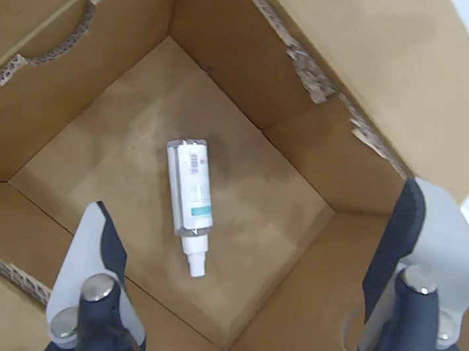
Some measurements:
closest between the white bottle @ (185, 154) and the cardboard box @ (50, 21) - the cardboard box
the white bottle @ (185, 154) width estimate - 1.4 inches
the white bottle @ (185, 154) span - 5.4 inches
